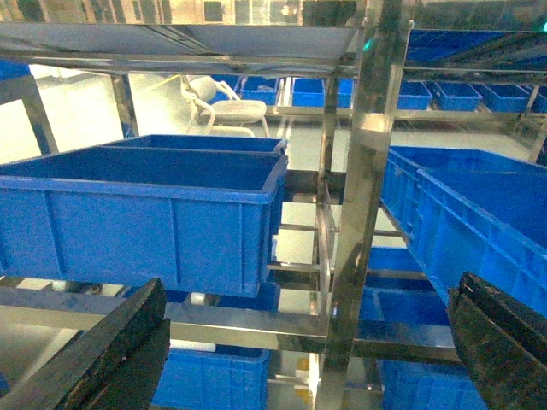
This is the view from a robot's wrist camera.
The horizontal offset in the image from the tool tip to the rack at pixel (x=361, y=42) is 6 cm right.
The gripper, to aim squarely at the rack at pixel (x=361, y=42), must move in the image up.
